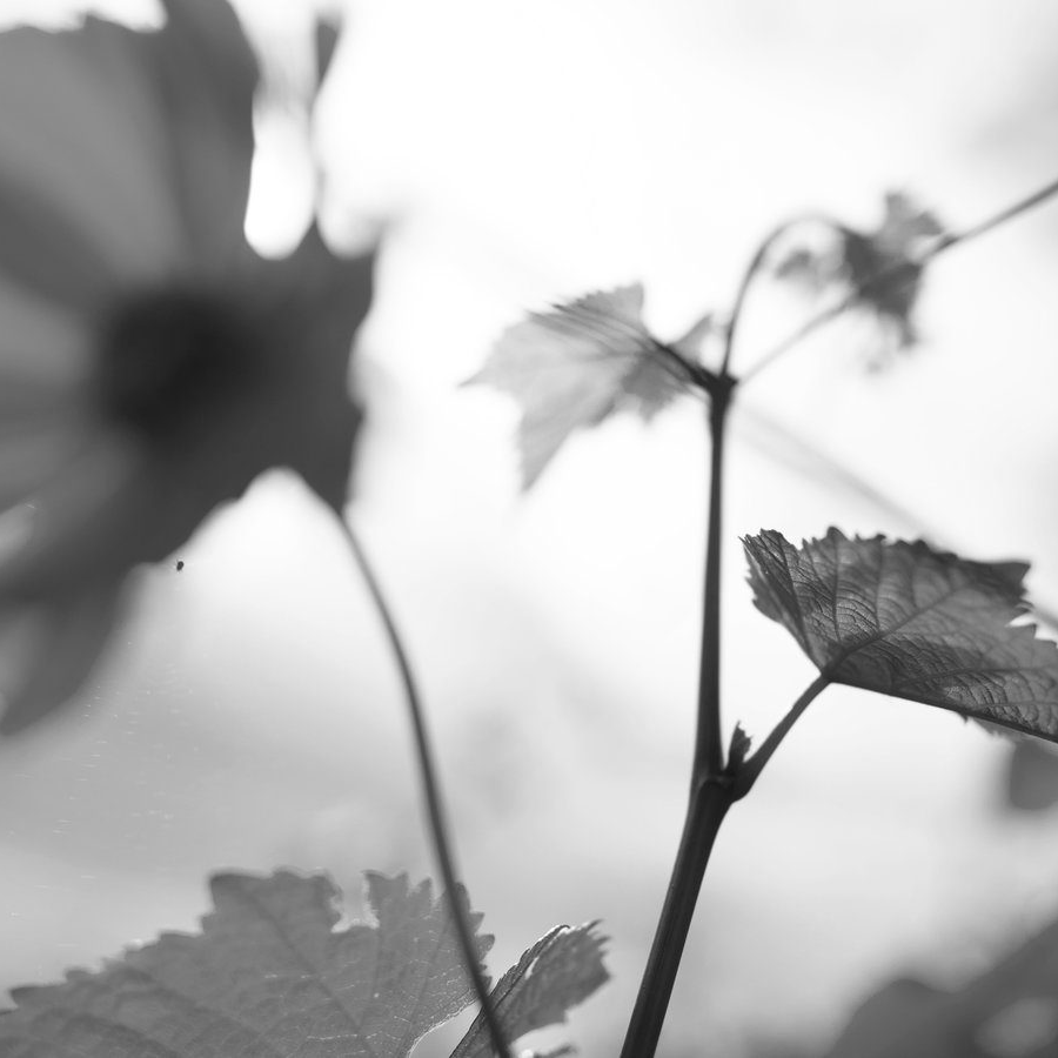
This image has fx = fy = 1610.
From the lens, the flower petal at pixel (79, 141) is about 0.176 metres away.
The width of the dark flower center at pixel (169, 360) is 0.015 metres.
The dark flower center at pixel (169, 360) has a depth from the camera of 0.178 metres.
